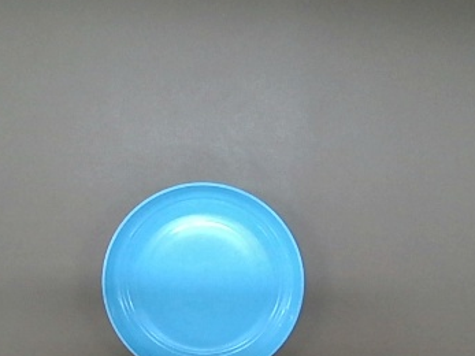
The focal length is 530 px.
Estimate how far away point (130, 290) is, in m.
0.534
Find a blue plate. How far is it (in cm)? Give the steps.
Position in the image: (204, 267)
Endpoints: (103, 282), (303, 282)
Span in the image = 303 - 103 = 200 px
True span ≈ 19.6 cm
Distance from the camera = focal length × true span / span in the image = 530 × 19.6 / 200 = 51.9 cm
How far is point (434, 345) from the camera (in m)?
0.546
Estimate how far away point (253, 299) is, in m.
0.536
